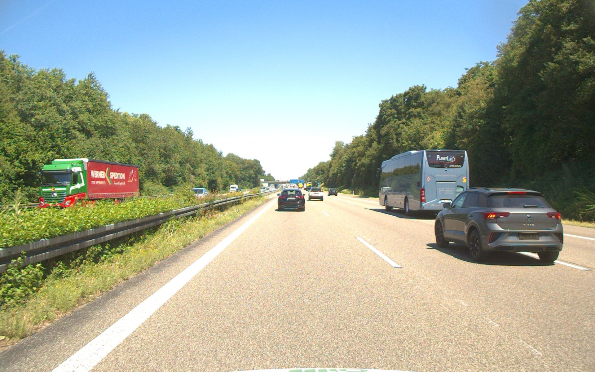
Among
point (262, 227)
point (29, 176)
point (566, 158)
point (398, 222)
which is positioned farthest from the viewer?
point (29, 176)

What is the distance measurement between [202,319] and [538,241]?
20.2 feet

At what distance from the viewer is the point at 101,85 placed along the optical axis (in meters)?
78.2

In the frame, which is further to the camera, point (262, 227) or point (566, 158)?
point (566, 158)

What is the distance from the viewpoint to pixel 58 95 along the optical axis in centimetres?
6869

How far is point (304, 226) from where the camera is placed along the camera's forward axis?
20.0 m

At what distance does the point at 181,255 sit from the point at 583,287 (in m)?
7.94

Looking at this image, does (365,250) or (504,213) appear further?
(365,250)

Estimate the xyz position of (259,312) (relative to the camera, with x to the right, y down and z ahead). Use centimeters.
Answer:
(-54, 155, 626)

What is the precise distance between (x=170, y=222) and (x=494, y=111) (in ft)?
113

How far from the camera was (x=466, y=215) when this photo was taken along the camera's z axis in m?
11.6

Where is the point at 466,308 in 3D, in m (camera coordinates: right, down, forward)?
(2.11, 1.54, 6.43)

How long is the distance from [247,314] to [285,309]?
51 centimetres

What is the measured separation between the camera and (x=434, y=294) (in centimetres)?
732

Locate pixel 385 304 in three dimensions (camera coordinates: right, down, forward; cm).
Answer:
(110, 153, 660)

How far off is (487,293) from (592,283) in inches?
87.9

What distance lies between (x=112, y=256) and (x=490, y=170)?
39.3 m

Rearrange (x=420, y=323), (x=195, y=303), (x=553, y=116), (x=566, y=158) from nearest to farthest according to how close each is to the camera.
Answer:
(x=420, y=323), (x=195, y=303), (x=553, y=116), (x=566, y=158)

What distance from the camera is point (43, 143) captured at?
55.9 meters

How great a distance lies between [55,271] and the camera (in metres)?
7.18

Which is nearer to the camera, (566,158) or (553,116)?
(553,116)

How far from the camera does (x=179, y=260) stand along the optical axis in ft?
34.4

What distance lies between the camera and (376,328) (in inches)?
217
